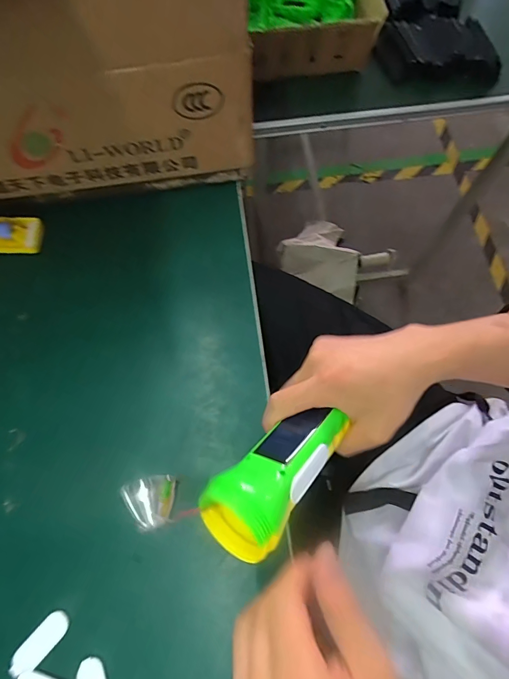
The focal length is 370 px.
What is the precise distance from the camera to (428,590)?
0.28 metres

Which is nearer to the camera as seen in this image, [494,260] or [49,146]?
[49,146]

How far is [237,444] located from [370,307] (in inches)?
37.73

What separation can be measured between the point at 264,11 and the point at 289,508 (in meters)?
0.64

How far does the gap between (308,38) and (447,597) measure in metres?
0.62

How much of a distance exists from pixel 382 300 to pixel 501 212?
0.62m

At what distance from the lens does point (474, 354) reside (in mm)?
305

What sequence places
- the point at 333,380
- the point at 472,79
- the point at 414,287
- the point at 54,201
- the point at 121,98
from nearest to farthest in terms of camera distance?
the point at 333,380
the point at 121,98
the point at 54,201
the point at 472,79
the point at 414,287

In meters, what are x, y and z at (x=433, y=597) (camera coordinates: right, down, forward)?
(0.135, 0.194, 0.276)

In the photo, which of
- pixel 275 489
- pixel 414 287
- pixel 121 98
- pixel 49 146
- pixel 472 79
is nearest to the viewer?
pixel 275 489

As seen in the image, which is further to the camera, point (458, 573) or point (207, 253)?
point (207, 253)

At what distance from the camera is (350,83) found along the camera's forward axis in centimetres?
56.9

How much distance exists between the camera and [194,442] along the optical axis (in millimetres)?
357

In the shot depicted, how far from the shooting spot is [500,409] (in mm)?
465

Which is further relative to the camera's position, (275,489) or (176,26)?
(176,26)

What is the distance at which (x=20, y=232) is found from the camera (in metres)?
0.41

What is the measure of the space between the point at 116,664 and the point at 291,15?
0.79m

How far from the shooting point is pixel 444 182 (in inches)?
57.97

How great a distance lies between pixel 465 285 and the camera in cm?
127.8

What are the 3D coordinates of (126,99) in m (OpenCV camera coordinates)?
(-0.113, -0.212, 0.325)

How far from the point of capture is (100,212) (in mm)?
433

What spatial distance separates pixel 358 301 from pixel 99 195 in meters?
0.86

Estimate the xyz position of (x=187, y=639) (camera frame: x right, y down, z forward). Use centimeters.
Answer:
(-5.7, 25.5, 31.2)
